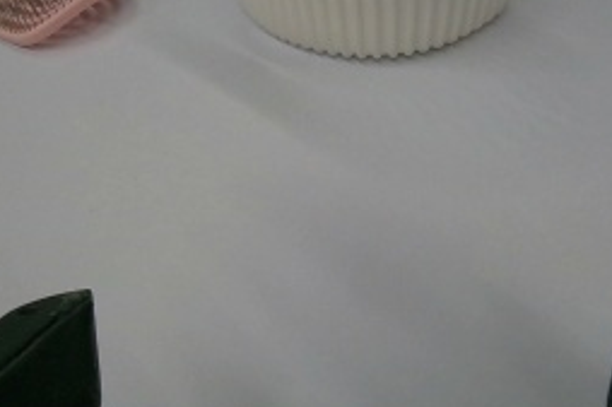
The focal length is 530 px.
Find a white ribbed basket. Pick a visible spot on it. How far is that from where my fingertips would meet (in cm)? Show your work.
Where the fingertips would meet: at (341, 297), depth ≈ 11.2 cm
White ribbed basket: at (352, 18), depth ≈ 22.5 cm
Forward = object depth − fingertip depth = 22.5 − 11.2 = 11.3 cm
Right of the fingertips ≈ 1.4 cm
Down from the fingertips ≈ -11.4 cm
Straight-line distance = √(forward² + right² + down²) = √(11.3² + 1.4² + (-11.4)²) = 16.1 cm
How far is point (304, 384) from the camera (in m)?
0.153
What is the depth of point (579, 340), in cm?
14.9
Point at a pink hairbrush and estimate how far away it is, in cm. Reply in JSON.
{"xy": [18, 8], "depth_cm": 30.3}
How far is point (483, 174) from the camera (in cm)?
19.1
